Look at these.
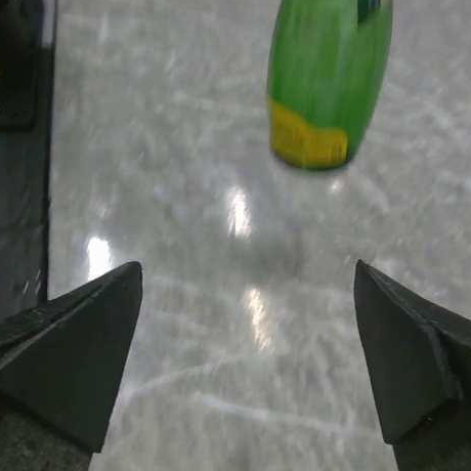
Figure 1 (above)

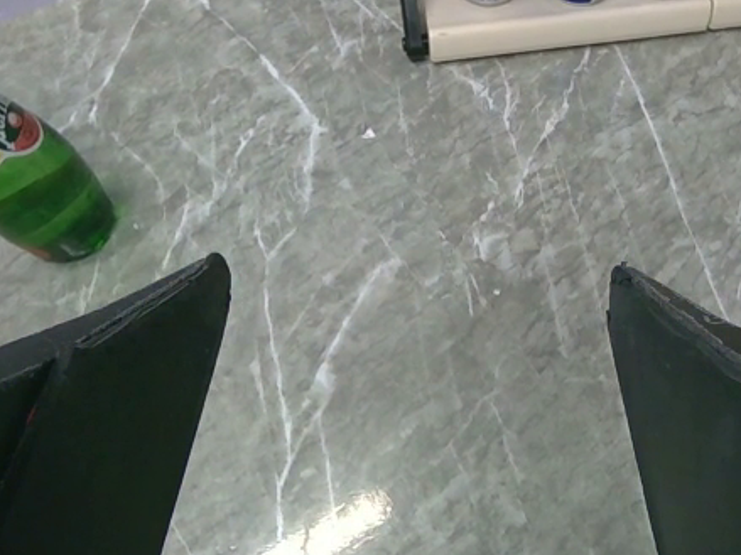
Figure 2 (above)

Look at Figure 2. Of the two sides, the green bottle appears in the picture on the left.
